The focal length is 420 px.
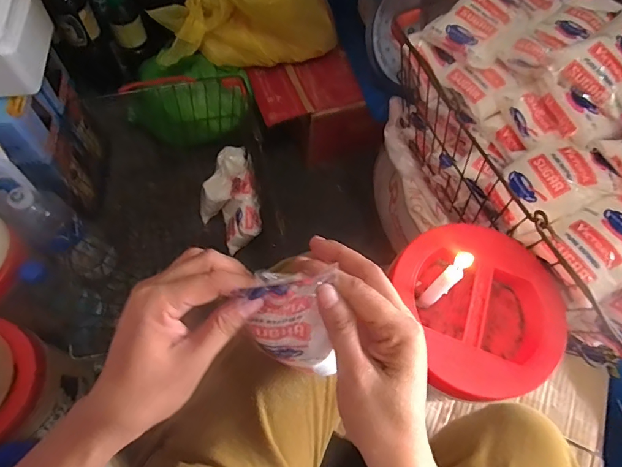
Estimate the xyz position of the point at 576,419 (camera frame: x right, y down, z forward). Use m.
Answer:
(0.360, 0.251, 0.583)

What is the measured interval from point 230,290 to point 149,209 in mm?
692

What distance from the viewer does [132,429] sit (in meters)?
0.233

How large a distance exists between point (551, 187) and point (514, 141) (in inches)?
3.31

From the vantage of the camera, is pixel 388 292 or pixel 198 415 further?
pixel 198 415

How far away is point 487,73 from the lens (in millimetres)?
478

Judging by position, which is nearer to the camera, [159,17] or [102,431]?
[102,431]

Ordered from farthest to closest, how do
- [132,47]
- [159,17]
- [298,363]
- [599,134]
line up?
[132,47], [159,17], [599,134], [298,363]

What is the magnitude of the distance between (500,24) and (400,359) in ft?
1.406

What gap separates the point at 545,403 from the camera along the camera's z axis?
0.590m

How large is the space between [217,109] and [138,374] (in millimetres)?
691

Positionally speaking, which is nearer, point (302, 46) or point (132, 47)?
point (302, 46)

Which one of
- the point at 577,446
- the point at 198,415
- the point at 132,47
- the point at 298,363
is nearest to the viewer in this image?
the point at 298,363

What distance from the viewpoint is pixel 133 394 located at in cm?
22.5

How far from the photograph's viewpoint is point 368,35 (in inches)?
27.87

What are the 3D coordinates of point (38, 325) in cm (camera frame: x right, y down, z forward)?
(-44.4, 14.8, 67.9)

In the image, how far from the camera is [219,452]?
0.346 metres

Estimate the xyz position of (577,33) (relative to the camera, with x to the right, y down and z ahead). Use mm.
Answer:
(295, -222, 462)

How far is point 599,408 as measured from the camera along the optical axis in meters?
0.595

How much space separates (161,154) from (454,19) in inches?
26.38

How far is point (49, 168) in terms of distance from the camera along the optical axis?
0.689 meters

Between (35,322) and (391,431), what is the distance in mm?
657

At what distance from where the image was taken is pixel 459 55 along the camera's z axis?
0.478 m
